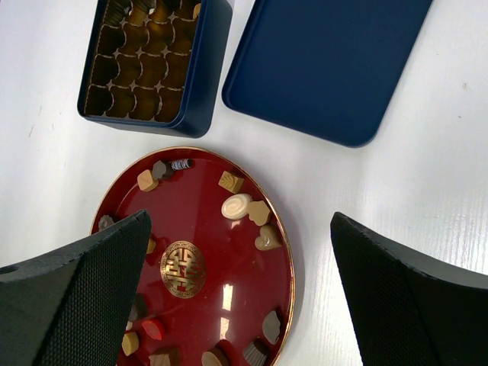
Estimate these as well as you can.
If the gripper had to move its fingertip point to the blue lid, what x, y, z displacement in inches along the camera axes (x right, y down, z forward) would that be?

(3.2, -5.8, 7.0)

